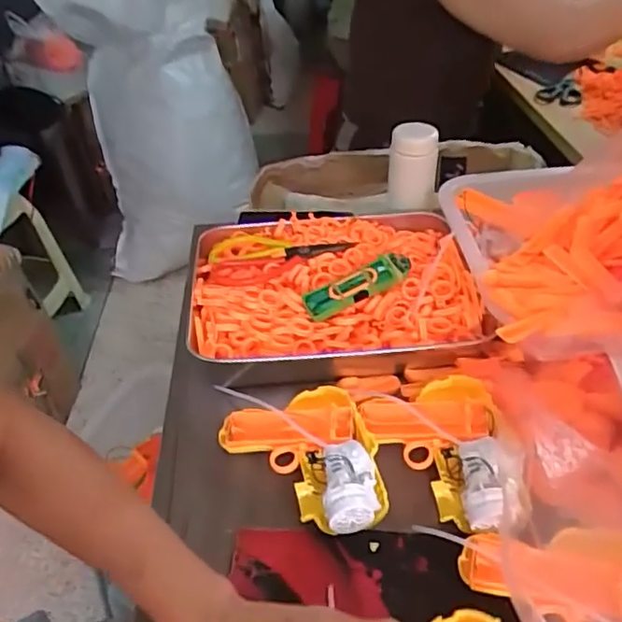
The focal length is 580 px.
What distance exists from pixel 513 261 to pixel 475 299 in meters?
0.057

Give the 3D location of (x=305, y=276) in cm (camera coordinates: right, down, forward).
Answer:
(-0.6, -3.8, 64.8)

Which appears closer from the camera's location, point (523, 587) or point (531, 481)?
point (523, 587)

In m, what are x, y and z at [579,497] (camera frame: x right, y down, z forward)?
(0.219, 0.152, 0.476)

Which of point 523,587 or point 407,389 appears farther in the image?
point 407,389

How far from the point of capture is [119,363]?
180.9 cm

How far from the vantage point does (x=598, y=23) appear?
39.51 inches

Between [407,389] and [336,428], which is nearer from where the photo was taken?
[336,428]

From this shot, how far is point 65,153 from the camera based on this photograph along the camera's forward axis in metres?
2.019

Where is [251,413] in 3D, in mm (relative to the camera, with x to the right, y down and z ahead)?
(-53, 92, 523)

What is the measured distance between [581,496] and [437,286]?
245 mm

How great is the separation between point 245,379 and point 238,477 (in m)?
0.099

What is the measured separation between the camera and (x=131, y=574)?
36.5 centimetres

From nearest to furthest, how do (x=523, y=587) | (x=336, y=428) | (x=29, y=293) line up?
(x=523, y=587)
(x=336, y=428)
(x=29, y=293)

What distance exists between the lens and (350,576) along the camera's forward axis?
1.399 feet

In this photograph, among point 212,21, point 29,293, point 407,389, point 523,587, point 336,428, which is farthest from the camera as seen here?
point 212,21

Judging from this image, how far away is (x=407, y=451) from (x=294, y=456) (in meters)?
0.095

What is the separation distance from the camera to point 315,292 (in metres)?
0.606

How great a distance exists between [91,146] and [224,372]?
2.005 metres

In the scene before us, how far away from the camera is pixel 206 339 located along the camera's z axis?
0.564 metres

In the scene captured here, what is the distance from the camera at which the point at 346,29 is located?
219.5cm

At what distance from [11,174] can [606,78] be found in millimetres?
1473

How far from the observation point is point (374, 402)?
0.530 metres
